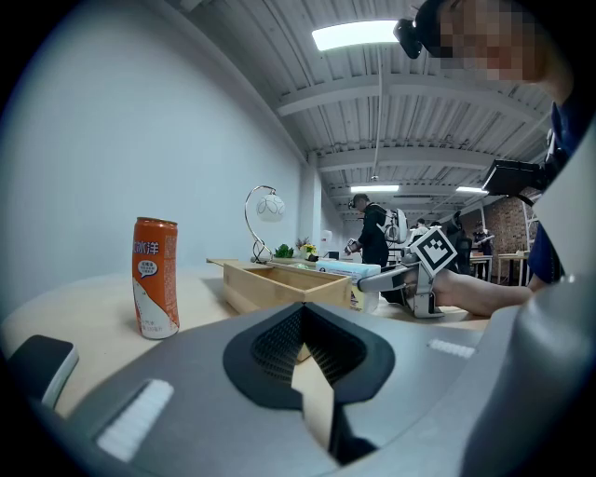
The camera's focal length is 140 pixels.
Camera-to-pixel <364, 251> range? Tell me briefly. Maybe 1.42m.
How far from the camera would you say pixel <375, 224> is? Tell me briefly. Around 1.31m.
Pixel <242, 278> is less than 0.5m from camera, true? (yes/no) yes
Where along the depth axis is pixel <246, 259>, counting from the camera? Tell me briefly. The camera is 1.33m from pixel <246, 259>.
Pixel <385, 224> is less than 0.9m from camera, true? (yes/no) no
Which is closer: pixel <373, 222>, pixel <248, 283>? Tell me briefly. Pixel <248, 283>, by the look of it.
